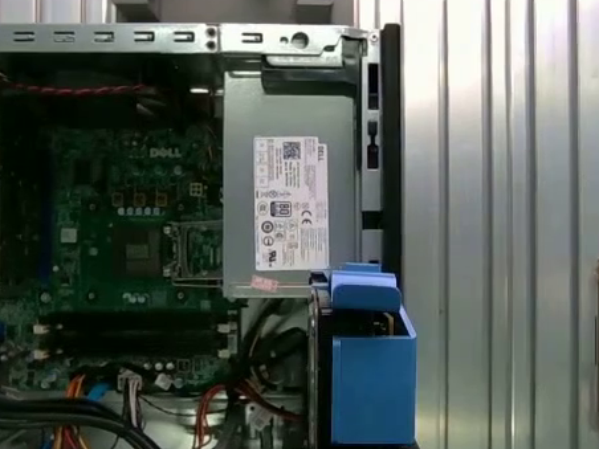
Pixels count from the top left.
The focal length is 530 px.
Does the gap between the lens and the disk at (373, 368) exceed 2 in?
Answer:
Yes.
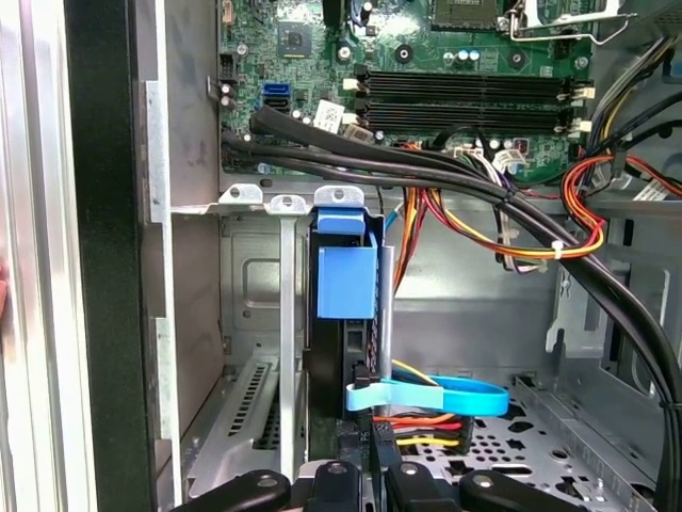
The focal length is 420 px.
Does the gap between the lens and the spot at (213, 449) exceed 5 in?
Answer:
Yes.
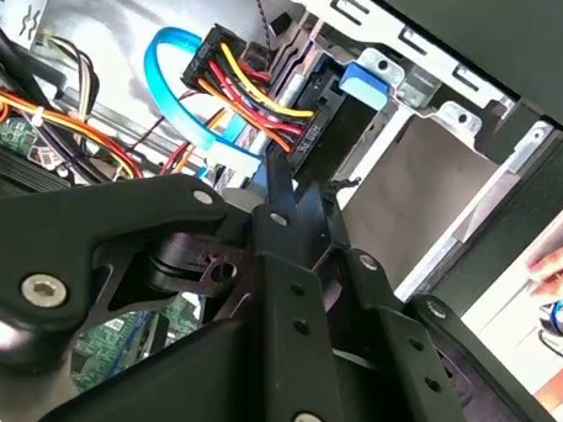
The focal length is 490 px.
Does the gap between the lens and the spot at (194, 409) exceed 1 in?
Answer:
Yes.
